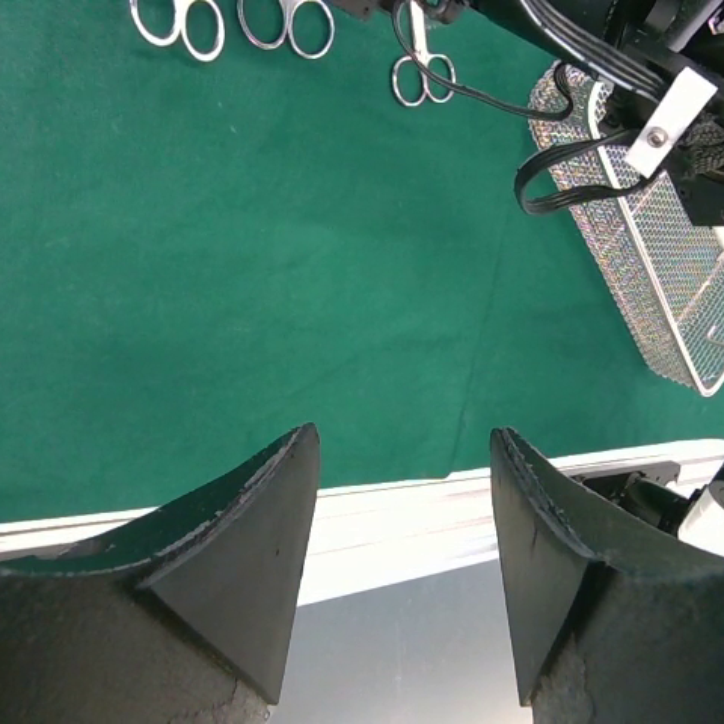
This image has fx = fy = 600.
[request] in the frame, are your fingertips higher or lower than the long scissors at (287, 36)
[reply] The fingertips are lower in the frame.
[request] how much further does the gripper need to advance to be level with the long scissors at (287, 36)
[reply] 0.260m ahead.
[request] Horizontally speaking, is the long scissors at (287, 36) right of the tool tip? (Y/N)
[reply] N
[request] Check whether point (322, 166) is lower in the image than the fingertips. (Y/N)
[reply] N.
